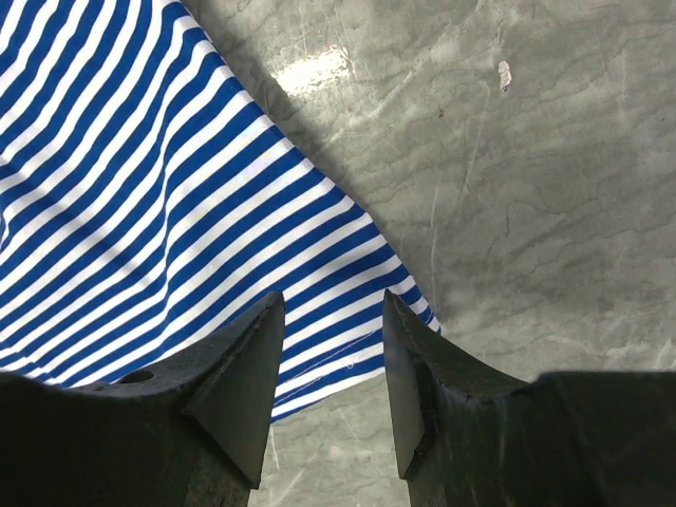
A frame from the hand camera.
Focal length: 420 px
Prompt: Find the real distance, not the image one, between point [104, 160] and point [538, 229]. Spell it out.
Response: seventeen centimetres

Prompt: How far away from the viewer does point [551, 241] sit? Spell it out.
Response: fourteen centimetres

Prompt: I'd like the distance from the camera to point [100, 19]. Spell it out.
Response: fifteen centimetres

